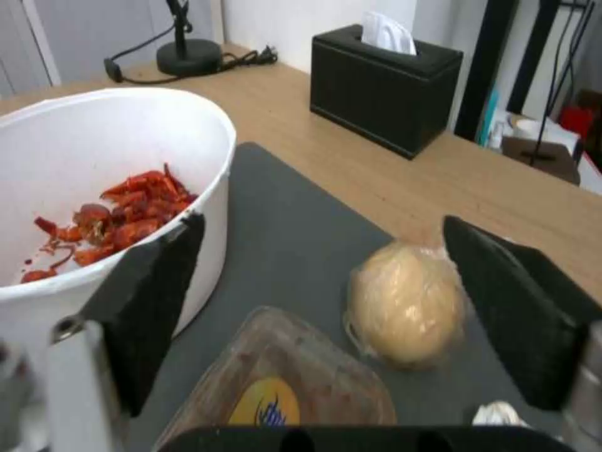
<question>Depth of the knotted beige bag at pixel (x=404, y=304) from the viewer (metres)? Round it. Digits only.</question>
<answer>0.21</answer>
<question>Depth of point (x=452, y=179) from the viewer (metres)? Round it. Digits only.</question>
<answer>0.41</answer>
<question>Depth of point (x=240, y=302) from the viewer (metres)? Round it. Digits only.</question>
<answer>0.27</answer>
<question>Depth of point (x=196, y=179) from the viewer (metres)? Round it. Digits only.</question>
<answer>0.32</answer>
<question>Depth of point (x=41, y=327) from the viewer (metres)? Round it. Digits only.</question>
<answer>0.16</answer>
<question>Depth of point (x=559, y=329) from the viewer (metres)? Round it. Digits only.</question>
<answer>0.07</answer>
